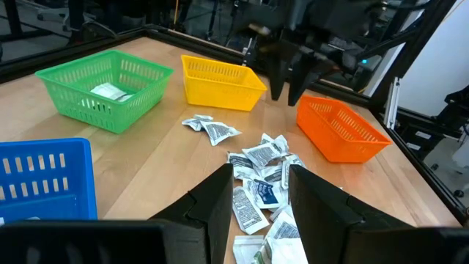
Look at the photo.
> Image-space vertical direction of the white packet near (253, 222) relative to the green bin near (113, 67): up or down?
down
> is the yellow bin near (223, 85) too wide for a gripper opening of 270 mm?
no
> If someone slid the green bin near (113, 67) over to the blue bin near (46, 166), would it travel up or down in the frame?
down
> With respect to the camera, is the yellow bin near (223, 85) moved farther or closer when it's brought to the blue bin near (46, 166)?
closer
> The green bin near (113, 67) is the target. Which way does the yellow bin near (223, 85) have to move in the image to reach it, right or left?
left
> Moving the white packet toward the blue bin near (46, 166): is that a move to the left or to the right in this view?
left
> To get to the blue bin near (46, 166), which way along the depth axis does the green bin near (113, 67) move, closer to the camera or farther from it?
closer
